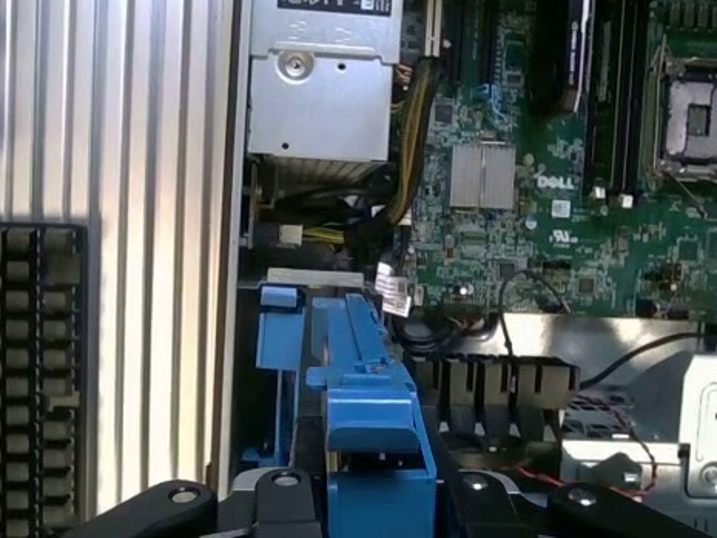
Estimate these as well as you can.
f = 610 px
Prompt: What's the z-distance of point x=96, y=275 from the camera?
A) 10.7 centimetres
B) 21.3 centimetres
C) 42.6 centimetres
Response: C)

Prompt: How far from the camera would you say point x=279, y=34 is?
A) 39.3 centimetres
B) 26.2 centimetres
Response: B)

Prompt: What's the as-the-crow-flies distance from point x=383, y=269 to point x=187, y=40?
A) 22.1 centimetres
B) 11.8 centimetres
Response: A)

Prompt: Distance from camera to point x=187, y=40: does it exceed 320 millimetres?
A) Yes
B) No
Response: A)

